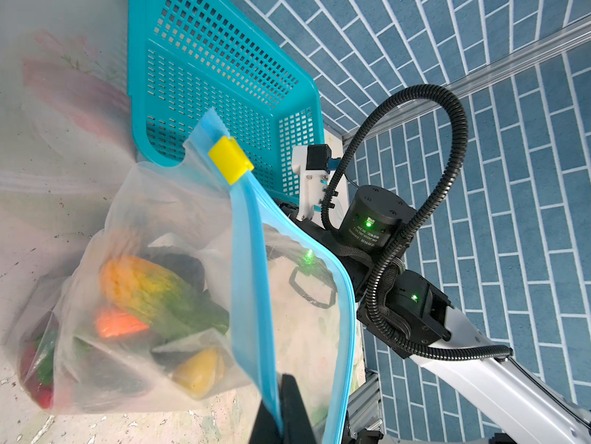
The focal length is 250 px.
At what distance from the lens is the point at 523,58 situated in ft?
2.07

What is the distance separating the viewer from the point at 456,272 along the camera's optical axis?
68.0 centimetres

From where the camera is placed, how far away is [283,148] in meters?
0.56

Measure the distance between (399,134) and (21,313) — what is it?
0.89m

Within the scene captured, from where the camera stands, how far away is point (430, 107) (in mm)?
751

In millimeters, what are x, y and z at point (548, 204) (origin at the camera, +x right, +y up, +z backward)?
(552, 33, -591)

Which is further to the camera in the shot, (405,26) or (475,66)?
(475,66)

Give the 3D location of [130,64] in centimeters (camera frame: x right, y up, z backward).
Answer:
(-19.9, 17.4, -29.9)

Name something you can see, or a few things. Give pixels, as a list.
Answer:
- yellow slider (230, 160)
- light-blue zipper (253, 277)

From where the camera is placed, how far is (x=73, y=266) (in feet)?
0.86

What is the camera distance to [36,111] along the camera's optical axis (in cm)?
26.6

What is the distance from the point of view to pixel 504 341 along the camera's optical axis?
605 mm

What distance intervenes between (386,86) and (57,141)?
27.09 inches

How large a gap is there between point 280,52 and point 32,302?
48.1 cm

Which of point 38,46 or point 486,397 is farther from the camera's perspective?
point 38,46

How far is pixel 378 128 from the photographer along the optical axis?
83.8cm

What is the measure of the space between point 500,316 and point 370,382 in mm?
376

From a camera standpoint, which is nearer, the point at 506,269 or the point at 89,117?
the point at 89,117
